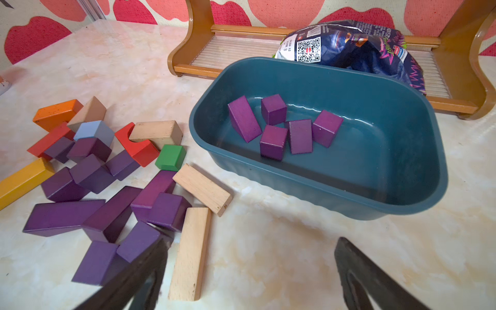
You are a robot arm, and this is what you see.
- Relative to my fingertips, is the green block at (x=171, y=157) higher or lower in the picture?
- higher
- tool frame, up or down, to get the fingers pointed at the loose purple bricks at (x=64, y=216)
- down
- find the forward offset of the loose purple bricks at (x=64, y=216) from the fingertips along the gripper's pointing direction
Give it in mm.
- approx. 80mm
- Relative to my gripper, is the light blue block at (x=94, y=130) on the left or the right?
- left
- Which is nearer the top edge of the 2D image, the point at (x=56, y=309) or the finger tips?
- the finger tips
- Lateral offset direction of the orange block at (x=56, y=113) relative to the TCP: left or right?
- left
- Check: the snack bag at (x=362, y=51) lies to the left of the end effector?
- no
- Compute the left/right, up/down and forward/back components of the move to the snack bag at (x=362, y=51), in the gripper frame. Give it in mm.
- 151mm to the right, 93mm up and 203mm forward
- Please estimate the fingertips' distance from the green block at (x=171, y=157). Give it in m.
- approx. 0.177m
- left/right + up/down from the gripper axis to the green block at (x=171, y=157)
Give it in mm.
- 106mm to the left and 26mm down
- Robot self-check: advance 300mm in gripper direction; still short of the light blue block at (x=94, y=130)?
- no
